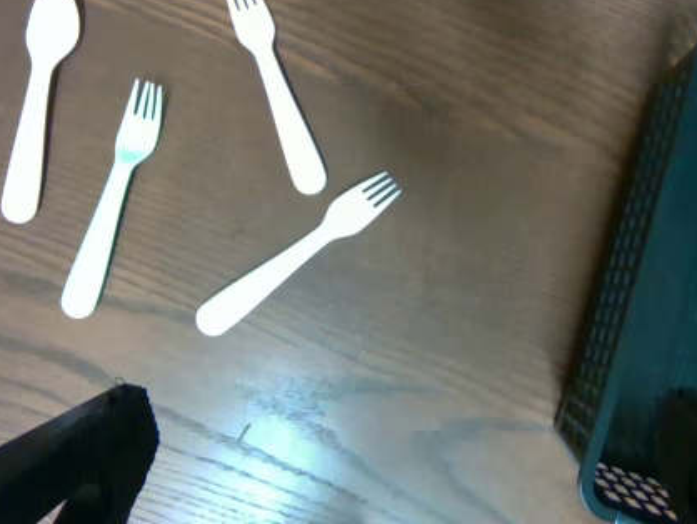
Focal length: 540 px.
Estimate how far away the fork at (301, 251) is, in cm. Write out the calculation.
Actual size ≈ 16.1 cm
Edge pixels: (202, 330), (392, 180)
Apparent size = √((392 - 202)² + (330 - 180)²) = 242 px
Depth = focal length × actual size / apparent size = 540 × 16.1 / 242 = 35.9 cm
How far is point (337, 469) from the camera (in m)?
0.36
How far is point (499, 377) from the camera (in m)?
0.37
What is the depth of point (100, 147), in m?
0.36
